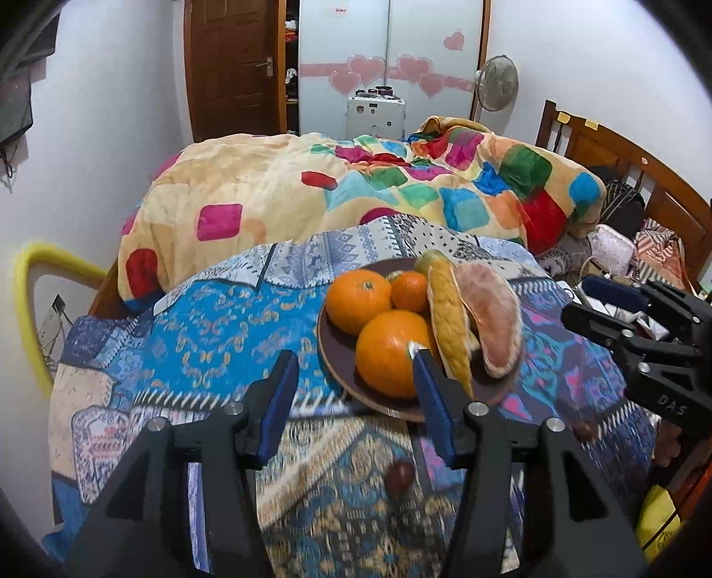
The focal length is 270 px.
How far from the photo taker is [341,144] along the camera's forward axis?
899 millimetres

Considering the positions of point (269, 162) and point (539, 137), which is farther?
point (539, 137)

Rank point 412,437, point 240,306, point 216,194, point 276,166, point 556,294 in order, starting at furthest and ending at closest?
point 276,166 → point 216,194 → point 556,294 → point 240,306 → point 412,437

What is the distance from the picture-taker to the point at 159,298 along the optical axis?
47.0cm

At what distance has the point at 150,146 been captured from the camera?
4.449 ft

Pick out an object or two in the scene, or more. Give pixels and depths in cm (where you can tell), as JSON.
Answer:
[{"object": "colourful quilt", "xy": [356, 196], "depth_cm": 46.2}, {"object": "small dark round fruit", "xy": [401, 476], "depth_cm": 14.6}, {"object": "brown plate", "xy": [332, 356], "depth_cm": 21.8}, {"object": "wooden headboard", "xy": [623, 156]}]

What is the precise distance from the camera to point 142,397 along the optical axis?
7.28 inches

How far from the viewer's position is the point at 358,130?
4.797 ft

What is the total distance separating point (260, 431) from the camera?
6.8 cm

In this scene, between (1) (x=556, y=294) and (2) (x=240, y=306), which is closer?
(2) (x=240, y=306)

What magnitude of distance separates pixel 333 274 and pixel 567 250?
64.4cm

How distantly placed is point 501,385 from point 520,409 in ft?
0.121

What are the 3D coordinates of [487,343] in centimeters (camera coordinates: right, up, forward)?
(10.3, -4.5, 19.6)

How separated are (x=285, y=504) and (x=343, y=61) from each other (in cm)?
210.4

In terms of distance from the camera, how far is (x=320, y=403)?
0.661ft

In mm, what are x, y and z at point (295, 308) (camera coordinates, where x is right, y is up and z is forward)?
(-61, -22, 269)

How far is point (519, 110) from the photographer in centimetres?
132.2

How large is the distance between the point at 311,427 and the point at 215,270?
0.302 metres
